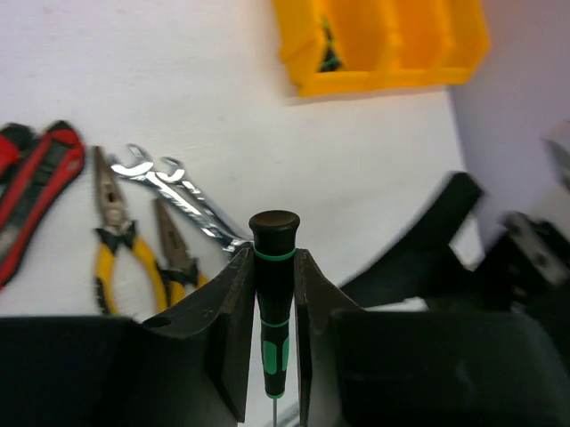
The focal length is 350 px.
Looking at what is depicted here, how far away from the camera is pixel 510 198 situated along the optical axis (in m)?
0.621

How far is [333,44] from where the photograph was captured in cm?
45.6

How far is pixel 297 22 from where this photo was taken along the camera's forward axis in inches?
14.88

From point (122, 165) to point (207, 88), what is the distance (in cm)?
12.0

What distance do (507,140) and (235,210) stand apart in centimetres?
50.8

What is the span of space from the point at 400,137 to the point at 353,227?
0.175 m

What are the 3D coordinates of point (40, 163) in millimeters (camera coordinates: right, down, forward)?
(-186, -42, 260)

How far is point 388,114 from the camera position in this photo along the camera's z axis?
52.1cm

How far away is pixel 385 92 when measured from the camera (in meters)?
0.518

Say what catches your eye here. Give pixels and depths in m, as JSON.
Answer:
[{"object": "black-green screwdriver", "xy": [273, 298], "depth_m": 0.146}]

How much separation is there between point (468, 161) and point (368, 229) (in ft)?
1.028

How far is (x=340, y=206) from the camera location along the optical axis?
45.4 centimetres

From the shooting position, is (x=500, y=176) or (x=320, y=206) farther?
(x=500, y=176)

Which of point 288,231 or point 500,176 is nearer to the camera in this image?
point 288,231

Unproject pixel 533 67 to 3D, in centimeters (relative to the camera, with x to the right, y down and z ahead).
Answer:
(38.7, -23.8, 54.0)

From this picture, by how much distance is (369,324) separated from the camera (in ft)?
0.110

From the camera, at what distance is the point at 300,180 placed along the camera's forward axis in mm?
419
